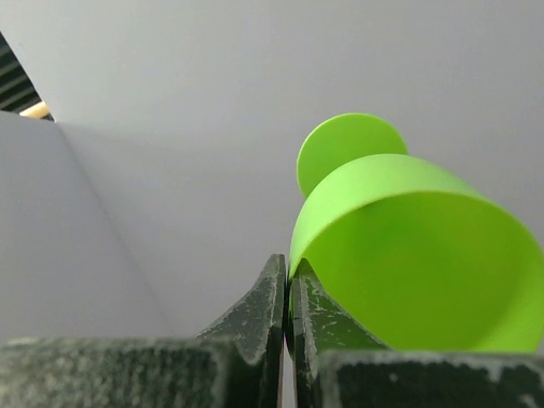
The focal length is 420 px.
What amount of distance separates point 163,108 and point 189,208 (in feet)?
0.540

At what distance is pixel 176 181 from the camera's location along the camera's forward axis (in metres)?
0.692

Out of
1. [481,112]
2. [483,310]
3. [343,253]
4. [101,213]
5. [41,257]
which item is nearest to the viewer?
[483,310]

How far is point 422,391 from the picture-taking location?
0.105ft

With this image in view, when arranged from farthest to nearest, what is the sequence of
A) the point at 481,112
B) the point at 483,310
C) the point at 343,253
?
the point at 481,112 → the point at 343,253 → the point at 483,310

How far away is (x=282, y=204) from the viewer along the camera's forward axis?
672 mm

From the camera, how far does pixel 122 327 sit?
0.593 m

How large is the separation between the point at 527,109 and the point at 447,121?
0.121m

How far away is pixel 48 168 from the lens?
0.633 metres

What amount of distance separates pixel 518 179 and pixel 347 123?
19.30 inches

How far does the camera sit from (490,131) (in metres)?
0.624

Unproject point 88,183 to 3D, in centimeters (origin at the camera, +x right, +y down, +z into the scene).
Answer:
(-30.2, -3.3, 70.8)

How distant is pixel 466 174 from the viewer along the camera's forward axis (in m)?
0.634

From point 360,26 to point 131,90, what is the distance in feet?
1.231

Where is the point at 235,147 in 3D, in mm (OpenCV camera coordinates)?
(-58, -90, 676)

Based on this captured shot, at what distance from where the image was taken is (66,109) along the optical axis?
0.707 m

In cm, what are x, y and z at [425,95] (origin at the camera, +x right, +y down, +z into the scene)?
(23.6, -16.6, 63.4)

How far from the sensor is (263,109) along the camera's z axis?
666mm

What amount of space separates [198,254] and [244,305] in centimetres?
60.0

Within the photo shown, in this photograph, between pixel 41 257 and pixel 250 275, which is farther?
pixel 250 275

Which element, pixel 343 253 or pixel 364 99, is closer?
pixel 343 253

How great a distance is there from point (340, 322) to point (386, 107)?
1.965ft

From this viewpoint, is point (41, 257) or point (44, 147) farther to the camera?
point (44, 147)
